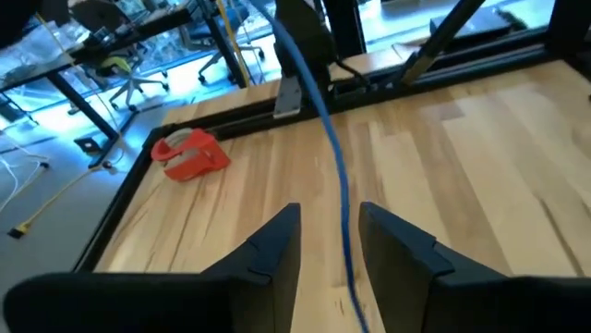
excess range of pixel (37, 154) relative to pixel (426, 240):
122 inches
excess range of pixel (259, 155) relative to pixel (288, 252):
17 inches
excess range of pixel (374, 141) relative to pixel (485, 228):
5 inches
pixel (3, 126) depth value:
153 inches
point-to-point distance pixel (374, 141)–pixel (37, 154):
158 inches
